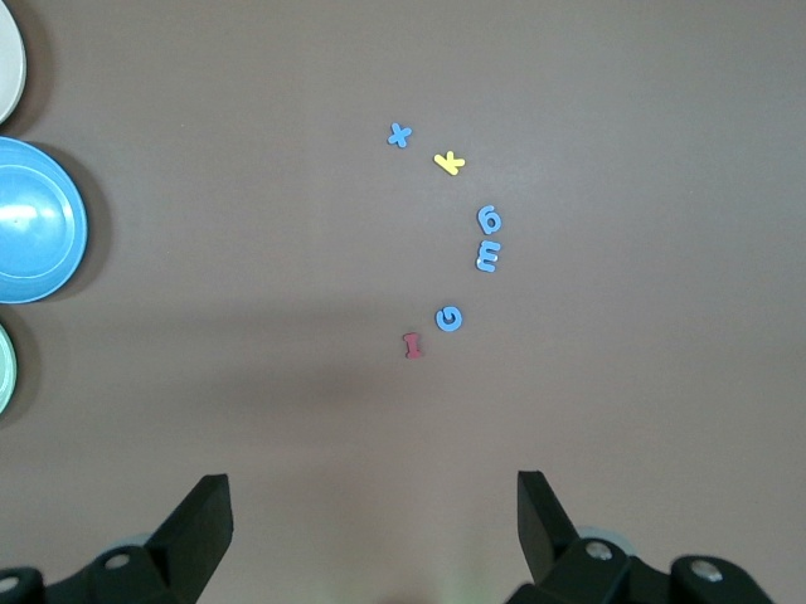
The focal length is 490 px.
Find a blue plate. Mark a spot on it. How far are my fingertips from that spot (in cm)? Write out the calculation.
Where the fingertips would meet: at (373, 481), depth ≈ 16.4 cm
Blue plate: at (43, 217), depth ≈ 59.8 cm
Ahead = object depth − fingertip depth = 59.8 − 16.4 = 43.4 cm
Right of the fingertips ≈ -43.8 cm
Down from the fingertips ≈ -16.8 cm
Straight-line distance = √(ahead² + right² + down²) = √(43.4² + (-43.8)² + (-16.8)²) = 63.9 cm
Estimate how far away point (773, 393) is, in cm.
63.6
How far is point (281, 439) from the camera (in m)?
0.647
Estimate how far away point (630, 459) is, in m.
0.651
